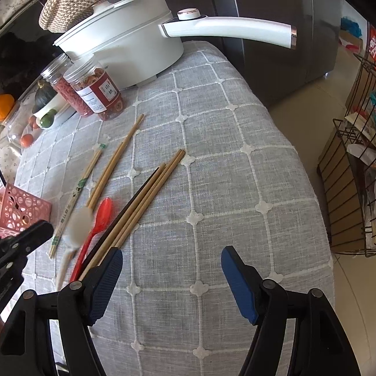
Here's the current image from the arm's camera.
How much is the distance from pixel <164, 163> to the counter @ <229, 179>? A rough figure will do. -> roughly 8 centimeters
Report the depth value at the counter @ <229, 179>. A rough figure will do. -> roughly 19 centimeters
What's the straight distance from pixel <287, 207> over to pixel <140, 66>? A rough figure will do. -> roughly 31 centimeters
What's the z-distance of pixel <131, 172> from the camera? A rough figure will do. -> roughly 22 centimeters
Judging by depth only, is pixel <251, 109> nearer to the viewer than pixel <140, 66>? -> yes
